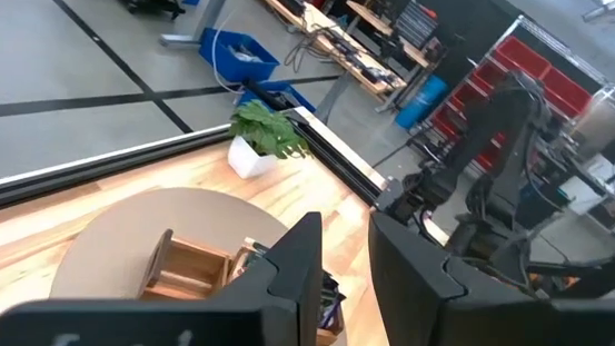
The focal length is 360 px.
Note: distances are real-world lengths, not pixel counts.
The point at <464, 314> and the point at <13, 158> are 1.76m apart.
The photo places the point at <181, 273> at a depth of 0.45m.
Along the camera's viewing axis, the point at <13, 158> is 1.38m out.
